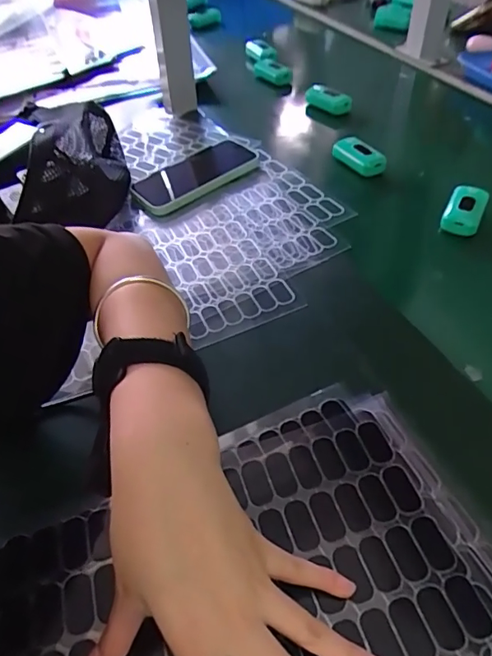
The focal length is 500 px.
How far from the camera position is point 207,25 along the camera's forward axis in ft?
3.373

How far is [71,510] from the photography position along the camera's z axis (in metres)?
0.319

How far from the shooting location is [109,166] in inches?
22.16

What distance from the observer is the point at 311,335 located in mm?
422

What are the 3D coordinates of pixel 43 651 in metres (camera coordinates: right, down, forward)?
(-0.107, 0.170, 0.264)

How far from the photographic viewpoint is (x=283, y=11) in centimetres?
114.6

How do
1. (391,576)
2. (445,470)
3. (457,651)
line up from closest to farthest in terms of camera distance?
(457,651) → (391,576) → (445,470)

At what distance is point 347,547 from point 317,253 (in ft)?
0.902

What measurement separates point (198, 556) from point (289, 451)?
0.429 feet

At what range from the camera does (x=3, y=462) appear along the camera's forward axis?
1.152ft

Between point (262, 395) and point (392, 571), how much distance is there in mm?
146

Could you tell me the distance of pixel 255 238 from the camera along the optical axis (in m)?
0.508

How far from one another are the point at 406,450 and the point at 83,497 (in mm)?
214

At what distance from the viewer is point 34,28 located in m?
0.935

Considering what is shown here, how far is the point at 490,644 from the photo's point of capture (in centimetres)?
25.6

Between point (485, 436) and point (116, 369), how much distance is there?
24.4 centimetres

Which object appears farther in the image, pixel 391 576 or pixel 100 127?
pixel 100 127

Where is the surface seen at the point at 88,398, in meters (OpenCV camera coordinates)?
(-0.121, 0.054, 0.387)

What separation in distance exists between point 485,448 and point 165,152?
0.500 meters

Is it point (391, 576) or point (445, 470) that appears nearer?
point (391, 576)

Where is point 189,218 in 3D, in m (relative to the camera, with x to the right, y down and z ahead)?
(-0.061, -0.119, 0.542)

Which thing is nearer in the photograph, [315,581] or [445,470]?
[315,581]

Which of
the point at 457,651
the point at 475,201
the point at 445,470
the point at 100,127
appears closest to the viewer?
the point at 457,651
